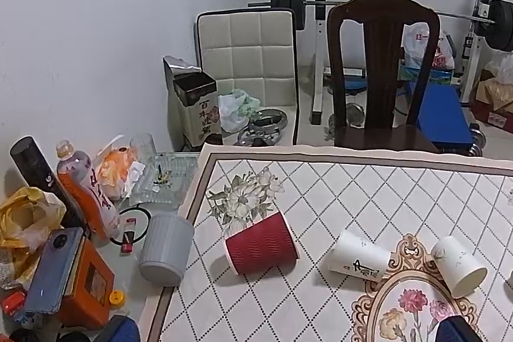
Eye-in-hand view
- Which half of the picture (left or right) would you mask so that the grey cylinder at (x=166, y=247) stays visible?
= right
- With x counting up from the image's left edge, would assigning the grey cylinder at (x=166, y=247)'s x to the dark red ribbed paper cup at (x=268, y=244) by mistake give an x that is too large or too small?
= too small
